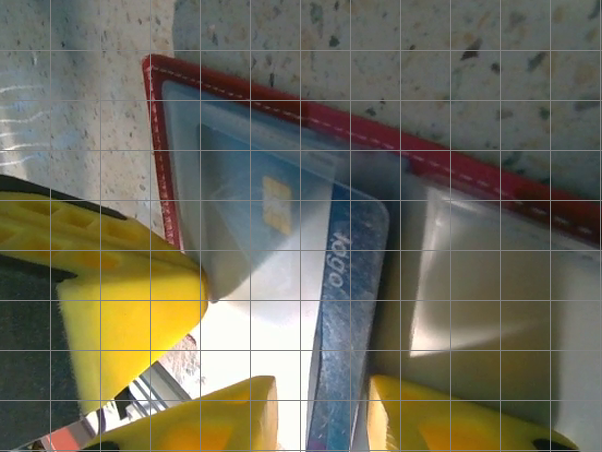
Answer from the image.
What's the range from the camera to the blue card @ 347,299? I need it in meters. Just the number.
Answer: 0.083
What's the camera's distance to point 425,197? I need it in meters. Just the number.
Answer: 0.066
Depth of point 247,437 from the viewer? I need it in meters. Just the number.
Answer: 0.064
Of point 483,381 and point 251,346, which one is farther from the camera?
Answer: point 251,346
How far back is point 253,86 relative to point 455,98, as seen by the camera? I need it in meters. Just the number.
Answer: 0.029
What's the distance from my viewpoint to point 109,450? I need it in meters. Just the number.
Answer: 0.061
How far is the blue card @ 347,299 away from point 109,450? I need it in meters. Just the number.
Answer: 0.046
